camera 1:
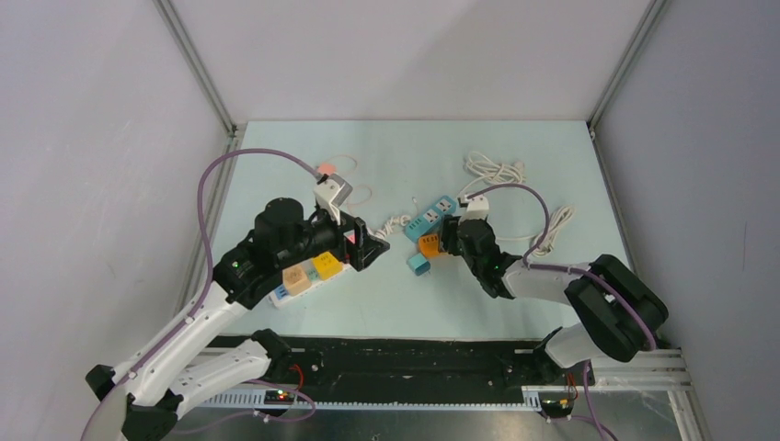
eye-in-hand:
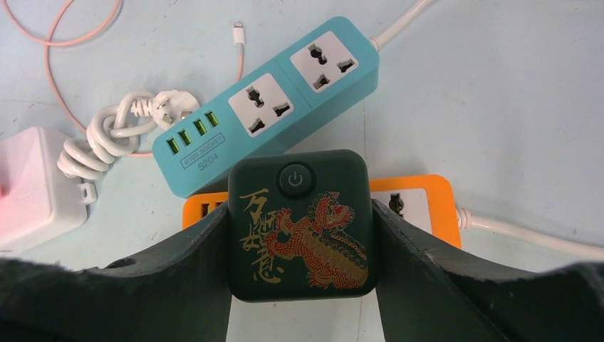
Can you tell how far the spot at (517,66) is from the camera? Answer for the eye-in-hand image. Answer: ~0.206 m
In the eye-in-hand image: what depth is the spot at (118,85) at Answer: ~0.258 m
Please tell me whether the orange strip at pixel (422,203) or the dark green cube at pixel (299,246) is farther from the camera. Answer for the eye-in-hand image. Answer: the orange strip
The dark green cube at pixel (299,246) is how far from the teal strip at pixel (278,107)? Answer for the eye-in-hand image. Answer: ~0.110 m
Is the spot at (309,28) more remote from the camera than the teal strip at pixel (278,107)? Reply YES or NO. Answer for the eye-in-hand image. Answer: YES
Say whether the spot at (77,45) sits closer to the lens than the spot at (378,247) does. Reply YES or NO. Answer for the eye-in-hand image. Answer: NO
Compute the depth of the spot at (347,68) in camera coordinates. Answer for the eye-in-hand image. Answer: ~0.195 m
